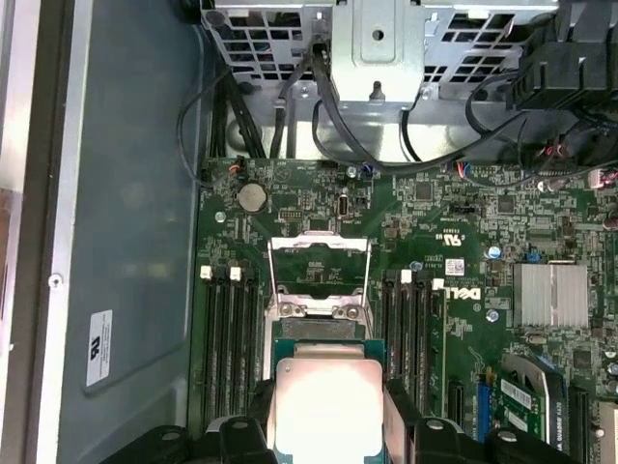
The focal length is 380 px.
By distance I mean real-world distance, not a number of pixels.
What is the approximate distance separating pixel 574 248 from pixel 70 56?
309 millimetres

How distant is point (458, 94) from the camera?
0.296 metres

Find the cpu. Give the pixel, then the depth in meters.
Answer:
(325,401), 0.147 meters

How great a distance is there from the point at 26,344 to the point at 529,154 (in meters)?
0.305

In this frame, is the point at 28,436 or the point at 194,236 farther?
the point at 194,236

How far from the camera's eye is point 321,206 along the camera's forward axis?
27.7cm

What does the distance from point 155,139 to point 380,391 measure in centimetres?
17.4

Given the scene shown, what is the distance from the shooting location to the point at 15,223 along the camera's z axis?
12.13 inches

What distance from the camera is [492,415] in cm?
24.4

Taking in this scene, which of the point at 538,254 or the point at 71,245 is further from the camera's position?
the point at 538,254

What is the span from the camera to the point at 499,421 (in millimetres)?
235

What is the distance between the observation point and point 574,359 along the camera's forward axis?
260mm

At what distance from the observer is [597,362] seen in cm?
25.8

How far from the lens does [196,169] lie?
0.276 metres

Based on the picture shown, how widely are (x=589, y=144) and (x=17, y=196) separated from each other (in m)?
0.438

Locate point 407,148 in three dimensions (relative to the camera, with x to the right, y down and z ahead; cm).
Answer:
(7.4, -6.4, 28.2)

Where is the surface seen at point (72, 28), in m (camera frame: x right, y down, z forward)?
(-0.083, -0.073, 0.134)

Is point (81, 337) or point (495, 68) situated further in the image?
point (495, 68)
